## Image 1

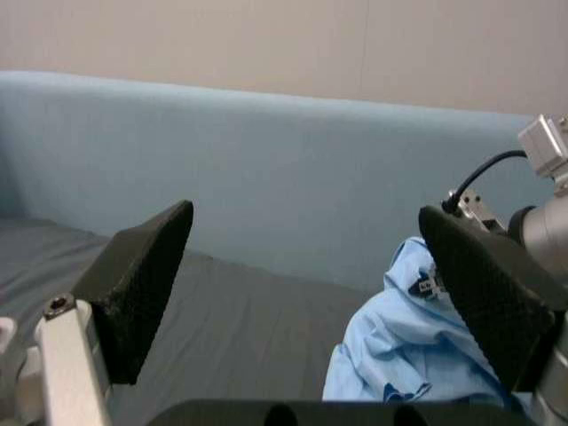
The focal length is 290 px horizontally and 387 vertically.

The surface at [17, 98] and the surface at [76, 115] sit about 14.3 cm from each other.
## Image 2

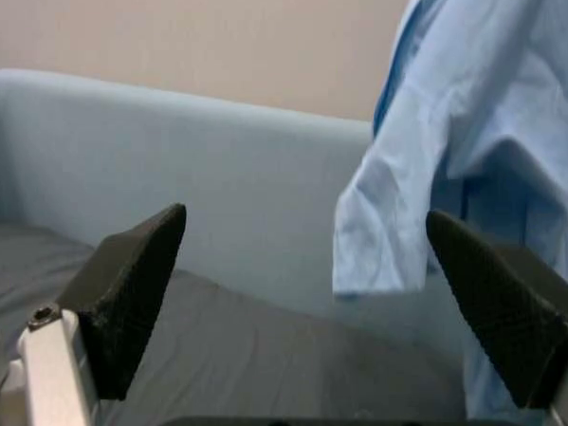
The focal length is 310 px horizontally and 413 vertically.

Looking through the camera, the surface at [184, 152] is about 56.5 cm away.
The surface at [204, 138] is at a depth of 55.0 cm.
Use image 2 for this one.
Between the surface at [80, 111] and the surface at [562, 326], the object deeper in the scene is the surface at [80, 111].
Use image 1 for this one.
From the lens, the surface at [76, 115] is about 61.1 cm away.
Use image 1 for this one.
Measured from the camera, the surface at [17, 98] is 62.4 cm away.
